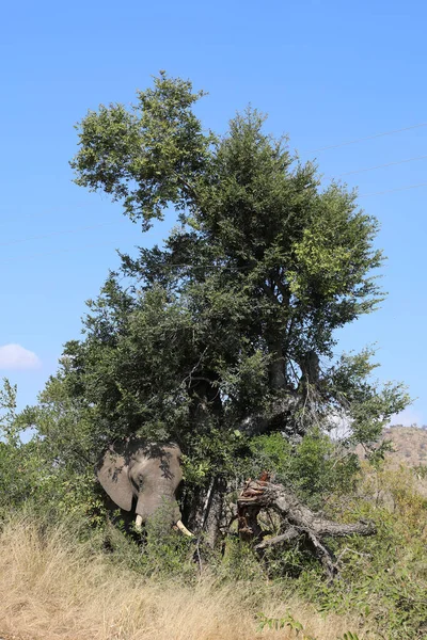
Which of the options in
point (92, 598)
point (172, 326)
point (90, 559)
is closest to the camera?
point (92, 598)

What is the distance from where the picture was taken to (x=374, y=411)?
1560cm

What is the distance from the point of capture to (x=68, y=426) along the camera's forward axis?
55.7 feet

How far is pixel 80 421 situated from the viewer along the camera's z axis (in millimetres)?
16250

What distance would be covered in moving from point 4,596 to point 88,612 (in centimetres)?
108

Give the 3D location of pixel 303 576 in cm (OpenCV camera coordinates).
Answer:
(163, 465, 1289)

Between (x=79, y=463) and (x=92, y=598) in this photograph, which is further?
(x=79, y=463)

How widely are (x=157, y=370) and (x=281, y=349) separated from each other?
9.50ft

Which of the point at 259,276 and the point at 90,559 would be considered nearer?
the point at 90,559

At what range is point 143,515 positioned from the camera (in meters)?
14.0

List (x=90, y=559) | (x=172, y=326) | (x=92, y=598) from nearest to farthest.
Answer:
(x=92, y=598), (x=90, y=559), (x=172, y=326)

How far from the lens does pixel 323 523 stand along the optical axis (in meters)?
13.2

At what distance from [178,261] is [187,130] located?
299 cm

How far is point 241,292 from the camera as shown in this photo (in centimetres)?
1509

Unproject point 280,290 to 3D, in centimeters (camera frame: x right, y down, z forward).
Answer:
(151, -66, 1606)

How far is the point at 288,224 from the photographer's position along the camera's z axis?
15.7 metres

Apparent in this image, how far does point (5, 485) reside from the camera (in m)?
12.2

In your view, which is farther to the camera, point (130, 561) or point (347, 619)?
point (130, 561)

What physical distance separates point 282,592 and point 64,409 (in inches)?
347

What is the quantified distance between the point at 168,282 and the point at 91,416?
11.2 feet

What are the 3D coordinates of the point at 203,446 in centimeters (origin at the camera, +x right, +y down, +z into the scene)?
(-21, 264, 1486)

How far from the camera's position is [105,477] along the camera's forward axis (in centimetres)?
1499

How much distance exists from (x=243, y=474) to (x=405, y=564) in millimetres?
3845
